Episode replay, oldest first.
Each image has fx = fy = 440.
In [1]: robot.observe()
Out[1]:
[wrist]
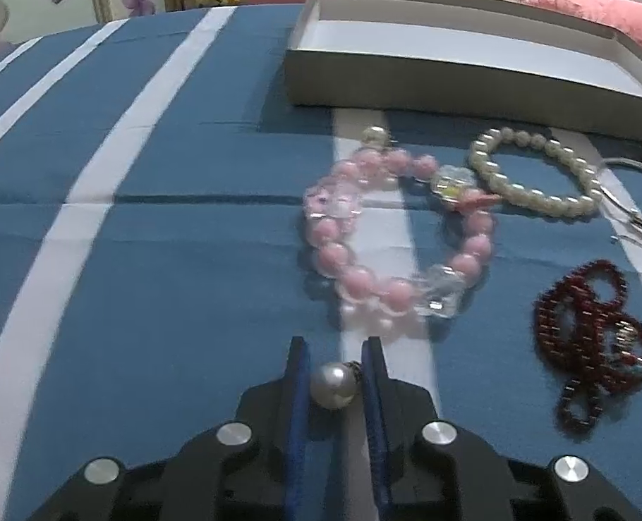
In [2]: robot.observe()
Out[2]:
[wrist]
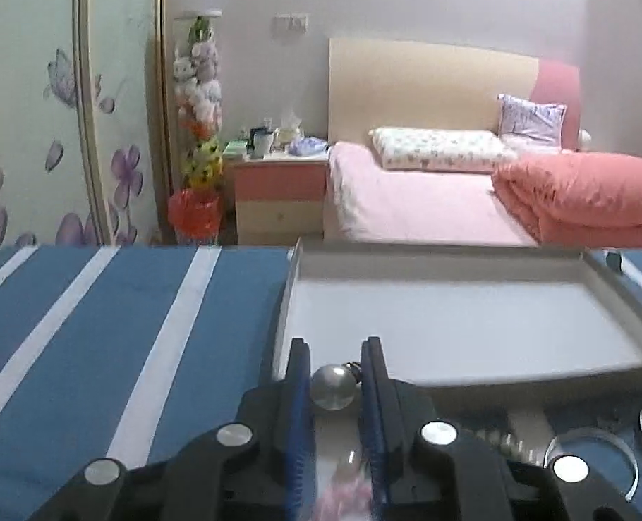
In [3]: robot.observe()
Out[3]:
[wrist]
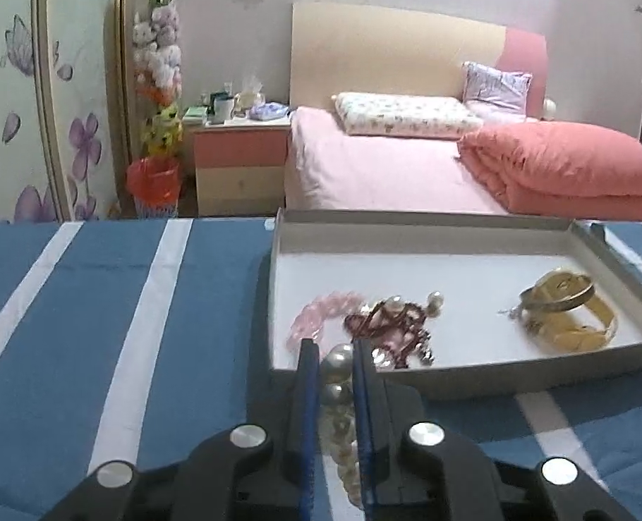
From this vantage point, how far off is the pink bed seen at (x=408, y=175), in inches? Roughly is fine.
about 57 inches
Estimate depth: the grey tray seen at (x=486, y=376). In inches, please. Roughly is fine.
about 9 inches
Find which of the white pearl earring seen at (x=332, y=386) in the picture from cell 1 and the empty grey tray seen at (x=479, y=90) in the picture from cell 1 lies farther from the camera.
the empty grey tray
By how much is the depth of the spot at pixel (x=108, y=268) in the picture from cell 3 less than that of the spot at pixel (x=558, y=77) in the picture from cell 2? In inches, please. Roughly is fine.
66 inches
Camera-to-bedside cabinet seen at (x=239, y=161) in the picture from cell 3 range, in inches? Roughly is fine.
about 76 inches
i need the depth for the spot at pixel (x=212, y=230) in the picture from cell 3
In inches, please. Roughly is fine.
about 17 inches
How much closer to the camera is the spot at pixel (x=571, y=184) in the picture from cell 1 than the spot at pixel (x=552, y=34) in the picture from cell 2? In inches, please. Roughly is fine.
71 inches
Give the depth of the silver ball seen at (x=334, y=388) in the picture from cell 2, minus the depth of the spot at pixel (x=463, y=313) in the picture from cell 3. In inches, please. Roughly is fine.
-8 inches
